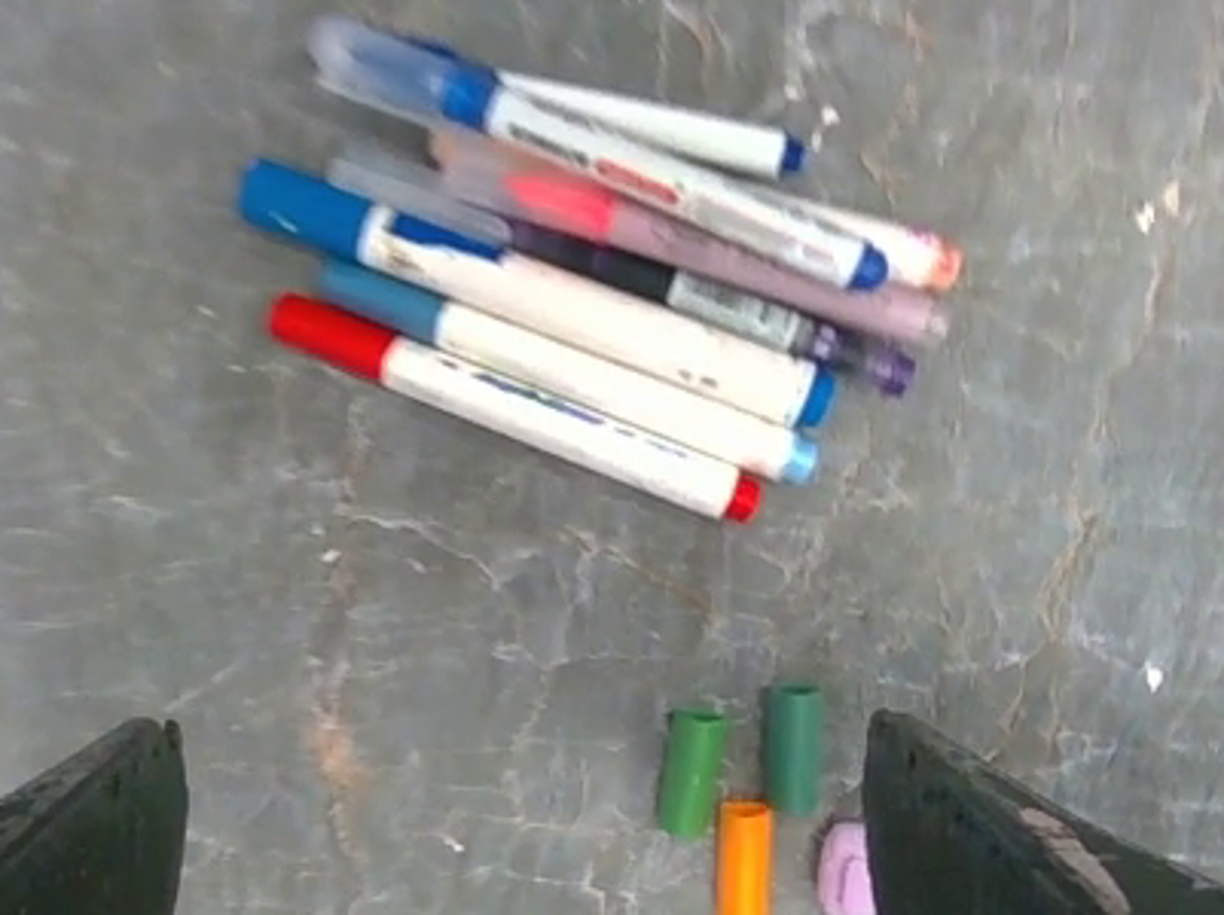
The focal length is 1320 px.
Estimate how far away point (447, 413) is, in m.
0.32
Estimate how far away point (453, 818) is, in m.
0.34
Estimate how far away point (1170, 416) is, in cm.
30.3
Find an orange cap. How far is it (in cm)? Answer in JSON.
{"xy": [746, 834], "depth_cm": 31.9}
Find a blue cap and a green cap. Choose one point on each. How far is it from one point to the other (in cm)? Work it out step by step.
Blue cap: at (358, 291), depth ~ 30.7 cm
Green cap: at (691, 773), depth ~ 31.8 cm
Offset in the image plane ~ 13.8 cm
Depth offset = 31.8 - 30.7 = 1.1 cm
Total distance = sqrt(offset in the image plane**2 + depth offset**2) = sqrt(13.8**2 + 1.1**2) = 13.8 cm
